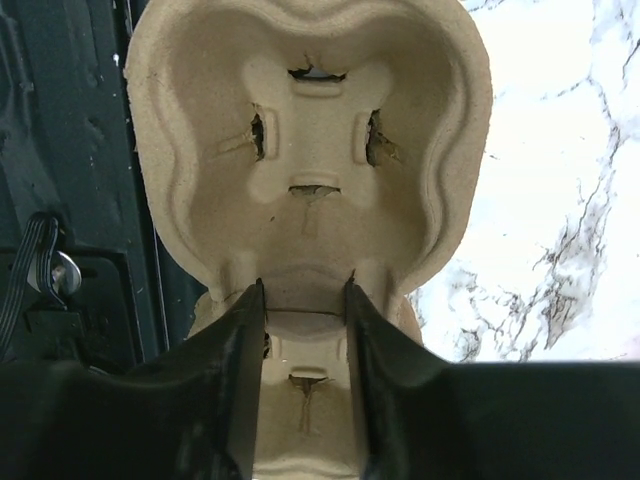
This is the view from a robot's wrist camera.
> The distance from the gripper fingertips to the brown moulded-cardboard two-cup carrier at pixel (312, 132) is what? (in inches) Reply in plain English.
The brown moulded-cardboard two-cup carrier at pixel (312, 132) is 2.5 inches away.
